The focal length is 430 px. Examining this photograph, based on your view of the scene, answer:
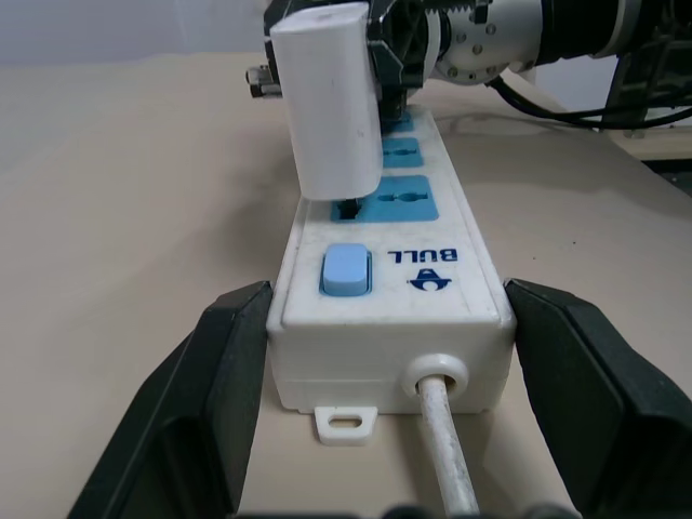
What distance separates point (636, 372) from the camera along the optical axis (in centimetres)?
6.3

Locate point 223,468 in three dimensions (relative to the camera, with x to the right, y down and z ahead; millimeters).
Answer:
(-19, 32, 65)

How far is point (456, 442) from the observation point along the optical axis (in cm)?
8.7

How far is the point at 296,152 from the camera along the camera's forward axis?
0.360 ft

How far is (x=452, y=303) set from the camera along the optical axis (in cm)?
9.6

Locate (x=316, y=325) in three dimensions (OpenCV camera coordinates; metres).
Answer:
(-0.007, 0.014, 0.094)

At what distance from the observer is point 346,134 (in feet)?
0.34

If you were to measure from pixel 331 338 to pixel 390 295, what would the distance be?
1.7 centimetres

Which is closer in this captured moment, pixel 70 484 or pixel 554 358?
pixel 554 358

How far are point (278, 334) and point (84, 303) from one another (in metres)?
0.10

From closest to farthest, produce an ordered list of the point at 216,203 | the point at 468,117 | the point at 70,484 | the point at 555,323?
the point at 555,323 < the point at 70,484 < the point at 216,203 < the point at 468,117

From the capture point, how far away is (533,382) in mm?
87

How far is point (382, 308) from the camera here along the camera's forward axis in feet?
0.32

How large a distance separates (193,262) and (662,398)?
0.16m

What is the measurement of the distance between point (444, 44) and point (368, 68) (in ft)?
0.57

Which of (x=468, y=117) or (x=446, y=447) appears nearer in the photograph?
(x=446, y=447)

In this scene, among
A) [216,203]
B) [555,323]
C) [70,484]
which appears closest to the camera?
[555,323]

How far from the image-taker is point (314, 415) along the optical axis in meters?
0.11

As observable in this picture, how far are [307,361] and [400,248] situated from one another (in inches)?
1.52

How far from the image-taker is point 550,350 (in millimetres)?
78

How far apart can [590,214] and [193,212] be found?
191mm

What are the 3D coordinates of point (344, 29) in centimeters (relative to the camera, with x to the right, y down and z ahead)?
(0.0, -4.9, 9.0)
